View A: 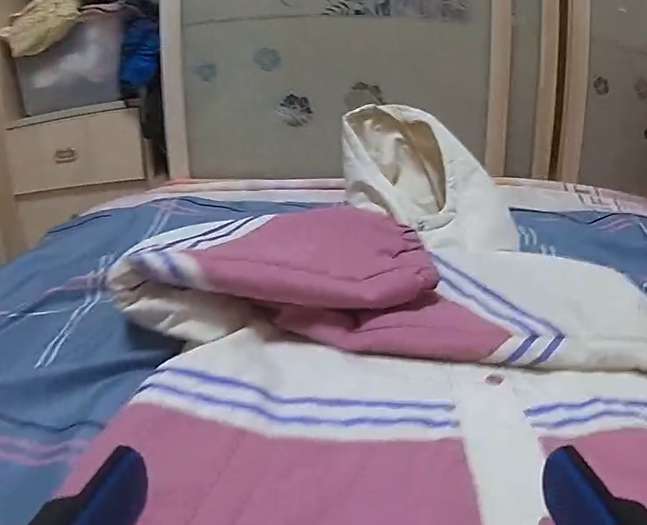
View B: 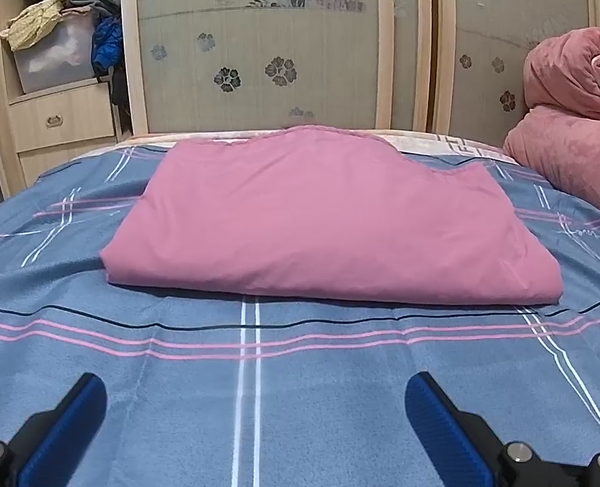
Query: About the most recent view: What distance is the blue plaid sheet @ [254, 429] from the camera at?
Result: 22.2 cm
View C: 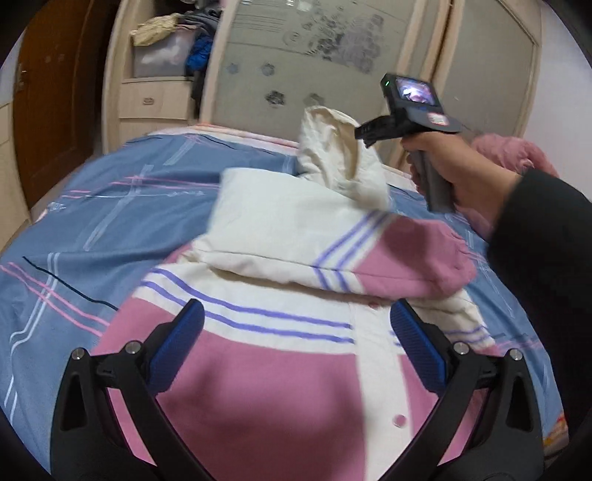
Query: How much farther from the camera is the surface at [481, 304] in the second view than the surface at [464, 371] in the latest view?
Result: 31.9 cm
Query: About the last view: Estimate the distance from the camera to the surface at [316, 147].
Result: 47.4 cm
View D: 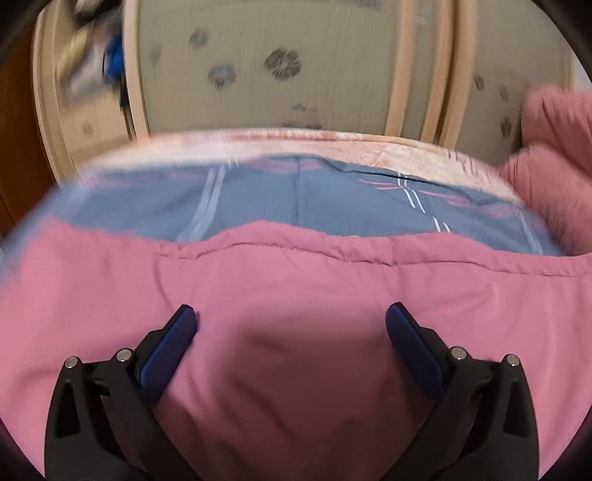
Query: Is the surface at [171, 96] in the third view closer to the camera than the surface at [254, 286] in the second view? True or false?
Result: false
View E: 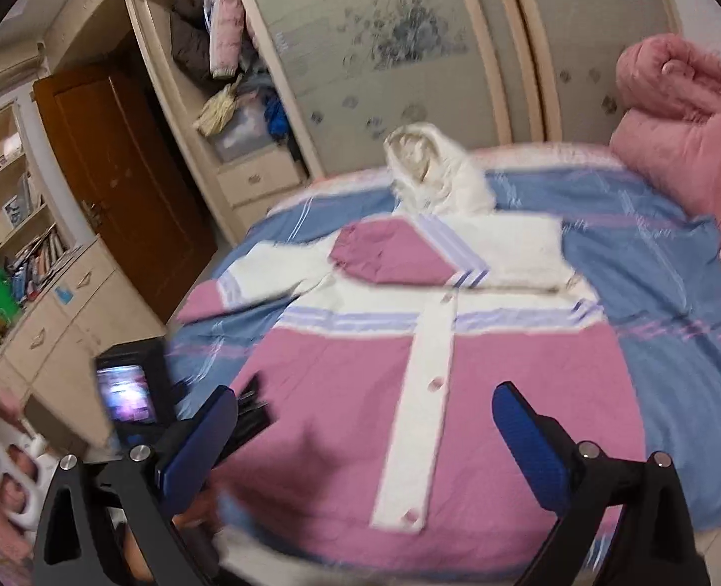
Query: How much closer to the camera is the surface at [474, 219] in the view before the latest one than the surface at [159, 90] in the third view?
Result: 51.1 cm
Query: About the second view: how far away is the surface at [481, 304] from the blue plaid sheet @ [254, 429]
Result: 28.3 cm
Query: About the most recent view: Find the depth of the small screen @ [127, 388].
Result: 17.2 cm
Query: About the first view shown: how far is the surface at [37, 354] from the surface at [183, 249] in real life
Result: 20.8 cm
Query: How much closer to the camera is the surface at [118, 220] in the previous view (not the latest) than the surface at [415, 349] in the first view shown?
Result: 18.6 cm
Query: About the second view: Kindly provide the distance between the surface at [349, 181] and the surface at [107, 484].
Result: 38.7 cm
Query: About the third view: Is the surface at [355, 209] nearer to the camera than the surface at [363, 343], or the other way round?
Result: the surface at [363, 343]
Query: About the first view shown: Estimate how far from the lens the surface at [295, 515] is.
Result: 24.4 cm
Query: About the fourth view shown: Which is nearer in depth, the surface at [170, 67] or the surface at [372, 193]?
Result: the surface at [372, 193]
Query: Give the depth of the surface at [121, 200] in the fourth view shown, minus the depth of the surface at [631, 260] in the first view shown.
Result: -38.9 cm
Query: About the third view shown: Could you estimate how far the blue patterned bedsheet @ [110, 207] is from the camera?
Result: 29.9 cm
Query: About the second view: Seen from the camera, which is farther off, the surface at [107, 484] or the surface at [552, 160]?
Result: the surface at [552, 160]
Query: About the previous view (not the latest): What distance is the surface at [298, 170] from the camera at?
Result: 32.1 cm
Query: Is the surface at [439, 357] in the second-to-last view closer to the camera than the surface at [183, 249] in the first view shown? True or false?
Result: true
